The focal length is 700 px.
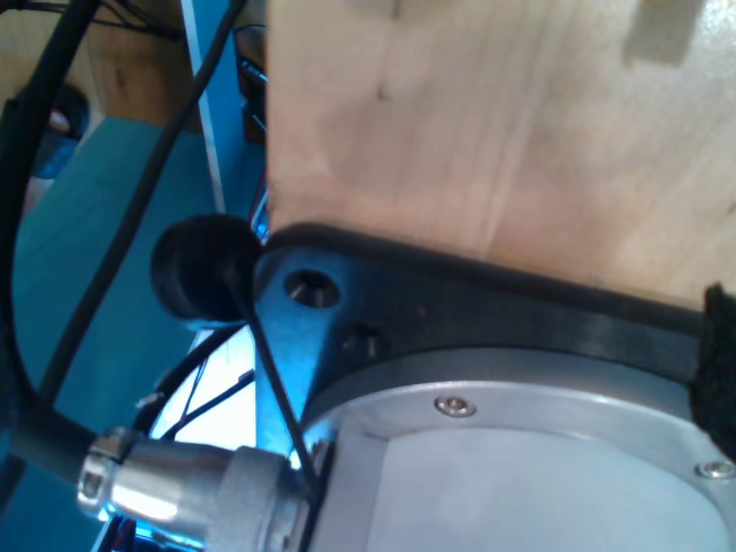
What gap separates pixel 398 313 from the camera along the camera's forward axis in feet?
0.452

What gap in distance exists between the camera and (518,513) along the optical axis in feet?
0.474

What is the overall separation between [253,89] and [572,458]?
1.000 metres

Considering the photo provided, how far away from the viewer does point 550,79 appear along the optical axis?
0.331 feet

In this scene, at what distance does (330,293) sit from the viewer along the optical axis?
0.457 feet

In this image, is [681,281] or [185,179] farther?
[185,179]

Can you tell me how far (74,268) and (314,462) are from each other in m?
0.961

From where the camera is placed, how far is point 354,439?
6.20 inches

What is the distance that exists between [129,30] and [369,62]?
103.6 cm

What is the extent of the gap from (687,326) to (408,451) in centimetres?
6.0

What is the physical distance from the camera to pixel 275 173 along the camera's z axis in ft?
0.407

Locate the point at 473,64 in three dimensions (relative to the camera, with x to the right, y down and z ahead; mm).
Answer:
(16, -31, 101)

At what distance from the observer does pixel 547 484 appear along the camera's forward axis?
138 millimetres

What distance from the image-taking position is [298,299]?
0.142 metres

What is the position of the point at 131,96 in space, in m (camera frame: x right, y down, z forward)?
(-0.374, -0.295, 1.129)

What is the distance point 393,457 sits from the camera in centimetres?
15.0

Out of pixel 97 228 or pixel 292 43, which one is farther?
pixel 97 228

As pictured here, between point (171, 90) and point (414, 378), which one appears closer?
point (414, 378)

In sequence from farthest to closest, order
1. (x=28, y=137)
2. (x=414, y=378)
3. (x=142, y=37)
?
1. (x=142, y=37)
2. (x=28, y=137)
3. (x=414, y=378)

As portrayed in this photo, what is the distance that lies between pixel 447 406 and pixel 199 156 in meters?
1.051

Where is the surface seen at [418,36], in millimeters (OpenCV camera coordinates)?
(7, -35, 100)

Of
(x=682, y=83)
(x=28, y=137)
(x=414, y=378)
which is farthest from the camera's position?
(x=28, y=137)

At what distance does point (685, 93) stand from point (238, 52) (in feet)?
3.281
